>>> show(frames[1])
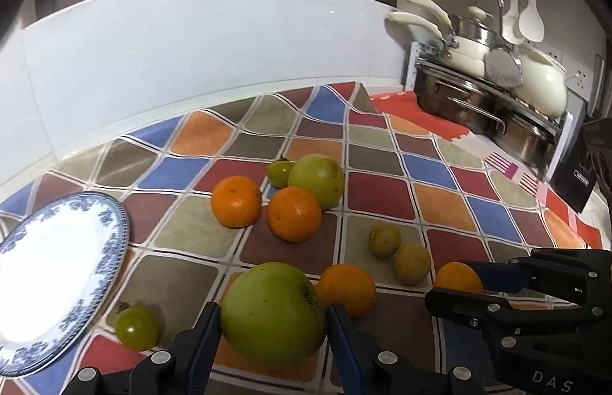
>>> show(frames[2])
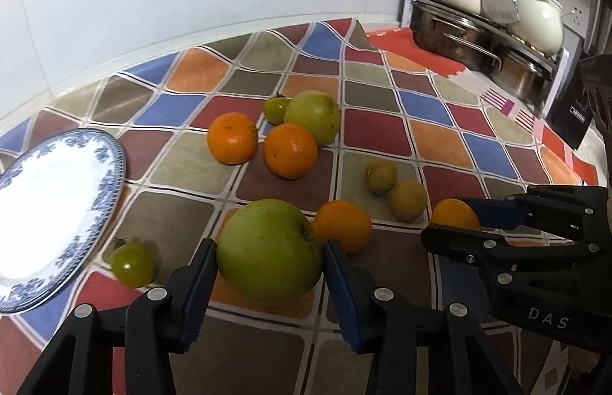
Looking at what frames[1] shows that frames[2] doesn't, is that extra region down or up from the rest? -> up
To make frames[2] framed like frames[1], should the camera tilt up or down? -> up
